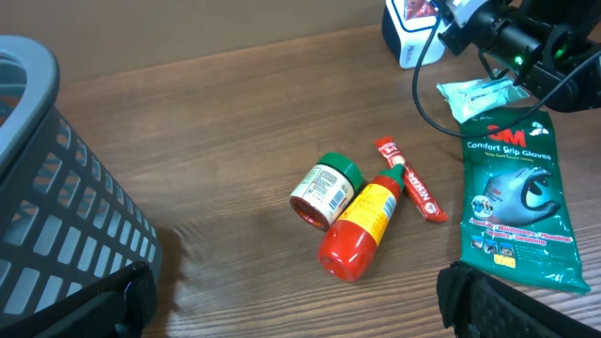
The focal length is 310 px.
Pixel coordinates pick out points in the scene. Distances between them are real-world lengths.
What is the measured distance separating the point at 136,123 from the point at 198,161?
0.157m

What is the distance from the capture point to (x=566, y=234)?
0.374m

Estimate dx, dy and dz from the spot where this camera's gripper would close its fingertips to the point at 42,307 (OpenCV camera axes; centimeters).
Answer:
(-17.3, 5.9, 10.8)

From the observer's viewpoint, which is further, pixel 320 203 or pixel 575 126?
pixel 575 126

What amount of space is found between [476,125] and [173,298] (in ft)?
1.652

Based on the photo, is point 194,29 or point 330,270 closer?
point 330,270

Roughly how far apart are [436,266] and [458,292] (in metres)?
0.327

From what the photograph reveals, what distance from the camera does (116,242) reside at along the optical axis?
28.9cm

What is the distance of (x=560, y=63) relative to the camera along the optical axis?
13.25 inches

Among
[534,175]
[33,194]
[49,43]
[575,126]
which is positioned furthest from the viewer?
[49,43]

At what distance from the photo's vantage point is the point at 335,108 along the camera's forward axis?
1.740 ft

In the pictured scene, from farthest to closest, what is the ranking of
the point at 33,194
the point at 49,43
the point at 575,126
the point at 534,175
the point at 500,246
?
the point at 49,43, the point at 575,126, the point at 534,175, the point at 500,246, the point at 33,194

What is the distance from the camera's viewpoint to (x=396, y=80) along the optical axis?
557 mm

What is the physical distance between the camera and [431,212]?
402mm

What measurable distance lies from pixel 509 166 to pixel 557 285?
0.161 m

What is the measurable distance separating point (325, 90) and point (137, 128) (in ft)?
1.121

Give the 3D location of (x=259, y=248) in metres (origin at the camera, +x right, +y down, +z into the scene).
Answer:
(-0.055, 0.105, 0.406)

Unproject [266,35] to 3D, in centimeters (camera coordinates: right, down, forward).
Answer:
(-7.2, -27.8, 62.6)

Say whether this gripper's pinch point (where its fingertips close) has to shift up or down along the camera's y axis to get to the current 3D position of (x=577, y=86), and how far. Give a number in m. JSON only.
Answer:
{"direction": "up", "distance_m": 0.122}

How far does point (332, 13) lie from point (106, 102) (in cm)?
47.8

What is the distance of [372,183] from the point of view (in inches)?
15.82

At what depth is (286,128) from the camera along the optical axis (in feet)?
1.687

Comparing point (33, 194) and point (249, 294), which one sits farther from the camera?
point (249, 294)

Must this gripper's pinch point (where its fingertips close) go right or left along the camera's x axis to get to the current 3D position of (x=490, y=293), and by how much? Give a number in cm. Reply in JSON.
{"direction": "right", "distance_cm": 4.8}

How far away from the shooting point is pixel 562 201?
0.398 meters

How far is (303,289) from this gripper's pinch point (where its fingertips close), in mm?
303

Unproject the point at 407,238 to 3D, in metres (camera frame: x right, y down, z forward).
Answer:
(0.140, 0.091, 0.401)
